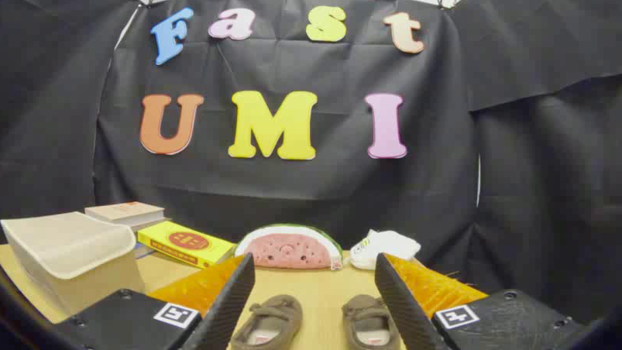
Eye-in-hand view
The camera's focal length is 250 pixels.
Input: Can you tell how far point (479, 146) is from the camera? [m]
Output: 0.914
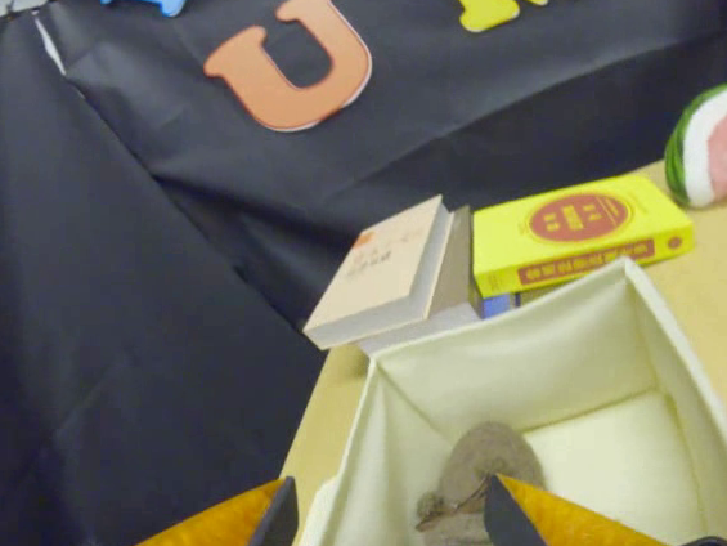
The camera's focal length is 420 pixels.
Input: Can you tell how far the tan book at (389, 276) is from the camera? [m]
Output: 0.527
